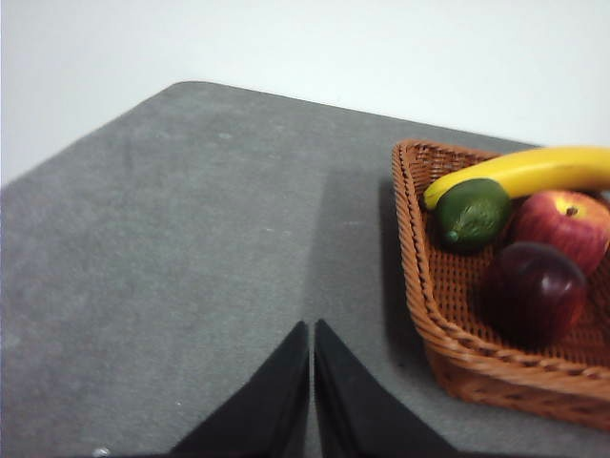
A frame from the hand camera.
> Always grabbing the leftmost remaining item in view, which of the red-and-yellow apple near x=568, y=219 or the green avocado gets picked second?
A. the green avocado
B. the red-and-yellow apple
B
> To touch the green avocado and then the red-and-yellow apple, should the gripper travel to the right or left?
A. left
B. right
B
